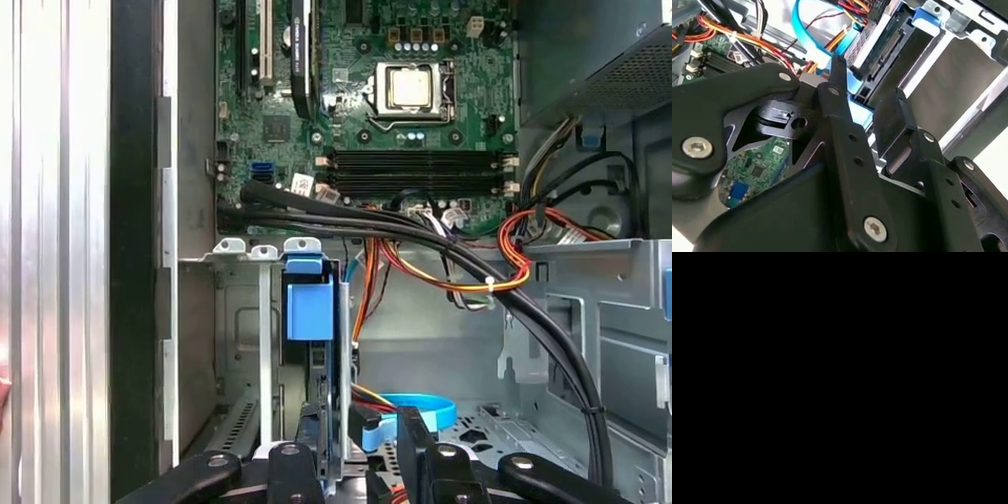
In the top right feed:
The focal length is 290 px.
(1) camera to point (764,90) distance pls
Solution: 98mm.
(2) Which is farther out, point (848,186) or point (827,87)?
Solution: Point (827,87).
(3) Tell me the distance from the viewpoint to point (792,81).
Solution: 109mm.
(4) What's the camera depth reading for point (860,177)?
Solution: 78mm.
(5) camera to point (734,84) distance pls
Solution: 93mm.
